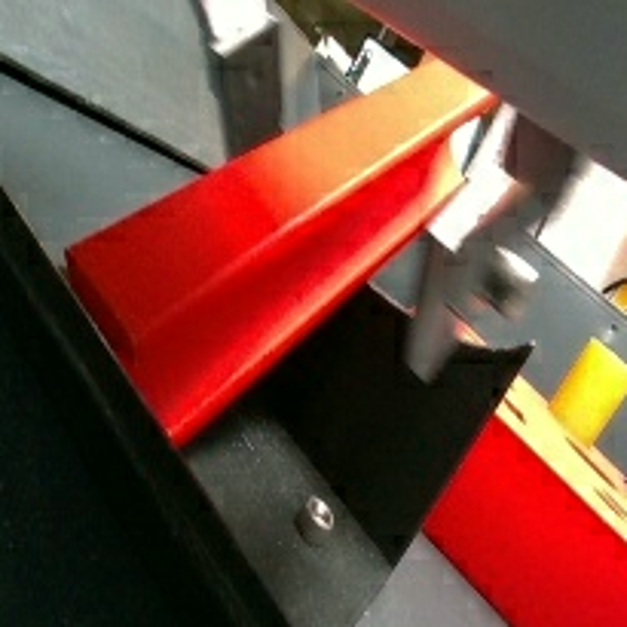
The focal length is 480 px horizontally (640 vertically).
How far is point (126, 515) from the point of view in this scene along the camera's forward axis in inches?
3.47

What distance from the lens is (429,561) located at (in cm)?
18.5

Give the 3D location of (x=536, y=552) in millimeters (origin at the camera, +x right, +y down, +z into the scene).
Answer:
(89, 71, 186)

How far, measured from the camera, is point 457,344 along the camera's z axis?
0.477 ft

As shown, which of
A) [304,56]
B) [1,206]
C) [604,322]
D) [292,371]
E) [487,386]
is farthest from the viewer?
[304,56]

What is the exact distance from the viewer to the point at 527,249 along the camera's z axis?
1.799ft

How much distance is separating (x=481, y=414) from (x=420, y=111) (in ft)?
0.234

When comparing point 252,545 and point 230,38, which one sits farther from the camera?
point 230,38

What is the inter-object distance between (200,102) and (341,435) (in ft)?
1.078

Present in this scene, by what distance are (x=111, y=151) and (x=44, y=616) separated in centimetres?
26.0

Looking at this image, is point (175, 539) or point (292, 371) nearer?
point (175, 539)

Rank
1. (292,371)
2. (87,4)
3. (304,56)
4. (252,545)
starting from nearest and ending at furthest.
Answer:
(252,545), (292,371), (87,4), (304,56)

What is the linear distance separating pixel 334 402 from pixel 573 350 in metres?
0.446

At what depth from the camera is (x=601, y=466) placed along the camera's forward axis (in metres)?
0.309

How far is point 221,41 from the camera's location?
14.1 cm

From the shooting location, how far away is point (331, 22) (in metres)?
4.011

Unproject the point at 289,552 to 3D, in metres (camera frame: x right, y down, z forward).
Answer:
(-0.006, 0.047, 0.123)

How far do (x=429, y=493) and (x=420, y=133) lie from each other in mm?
82

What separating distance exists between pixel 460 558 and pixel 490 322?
38.2cm

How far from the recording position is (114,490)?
8.8 centimetres

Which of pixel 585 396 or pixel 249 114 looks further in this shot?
pixel 585 396

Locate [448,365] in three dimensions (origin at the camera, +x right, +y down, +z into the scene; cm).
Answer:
(4.1, 1.2, 14.5)

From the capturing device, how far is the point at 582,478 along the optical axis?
212 millimetres
